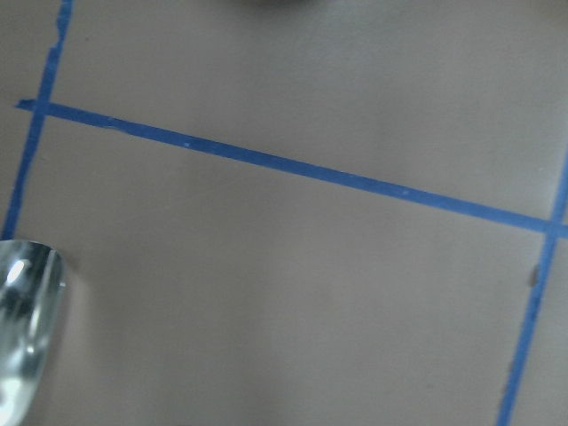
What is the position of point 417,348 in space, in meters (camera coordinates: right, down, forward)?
(0.102, 0.105, 0.316)

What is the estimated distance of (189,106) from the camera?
0.31m

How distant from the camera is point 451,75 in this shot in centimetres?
31.4

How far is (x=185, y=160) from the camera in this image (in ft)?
1.02

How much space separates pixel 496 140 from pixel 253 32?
0.20 metres

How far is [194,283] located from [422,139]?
0.21 m

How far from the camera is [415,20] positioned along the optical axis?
0.31 meters

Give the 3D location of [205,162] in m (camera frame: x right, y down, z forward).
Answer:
(-0.061, -0.037, 0.312)

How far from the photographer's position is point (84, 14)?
1.016 feet

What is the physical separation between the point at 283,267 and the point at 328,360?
0.262 ft

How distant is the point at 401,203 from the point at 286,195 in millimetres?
89

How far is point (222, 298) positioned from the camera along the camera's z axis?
1.028ft

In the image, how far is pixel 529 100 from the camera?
316 mm

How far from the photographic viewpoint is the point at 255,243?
31.3cm

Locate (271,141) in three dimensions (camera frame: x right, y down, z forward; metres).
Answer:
(-0.011, -0.053, 0.313)

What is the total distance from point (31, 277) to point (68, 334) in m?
0.05

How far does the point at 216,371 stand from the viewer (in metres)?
0.31

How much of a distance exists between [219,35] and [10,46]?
0.16m
